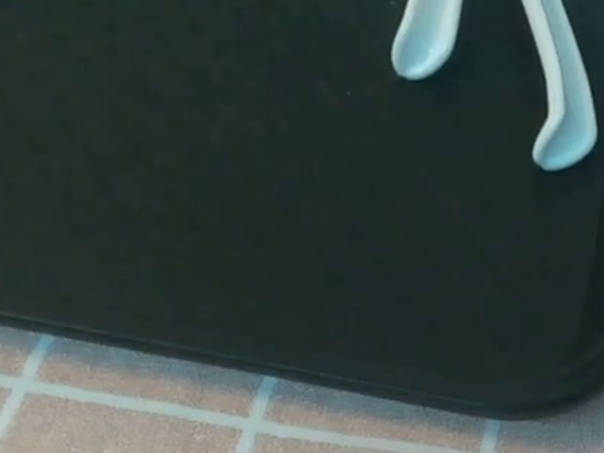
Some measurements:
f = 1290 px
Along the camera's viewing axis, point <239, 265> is 0.301 meters out.
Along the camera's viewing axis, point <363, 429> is 0.272 meters out.
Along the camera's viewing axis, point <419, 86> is 0.339 meters out.
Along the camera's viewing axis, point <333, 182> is 0.317 meters out.
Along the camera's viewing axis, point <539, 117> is 0.330 meters out.
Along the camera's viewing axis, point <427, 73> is 0.338 meters out.
